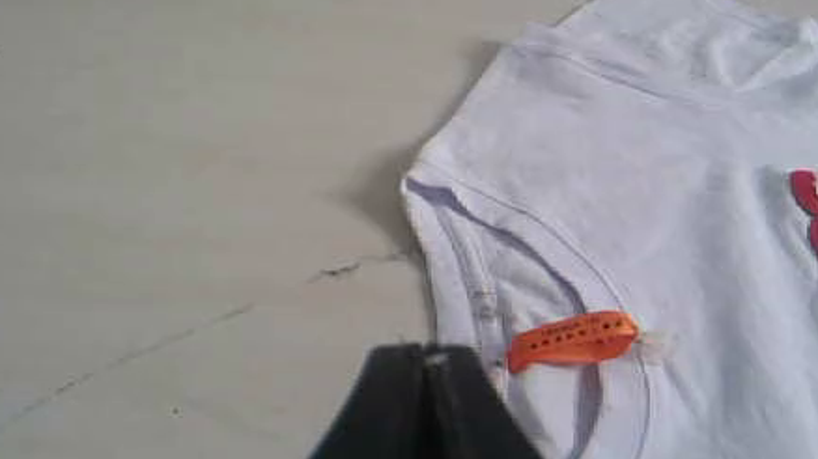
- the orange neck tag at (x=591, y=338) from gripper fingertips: 23.2cm
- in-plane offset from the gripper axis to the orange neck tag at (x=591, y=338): 6.2cm to the right, then 10.7cm down
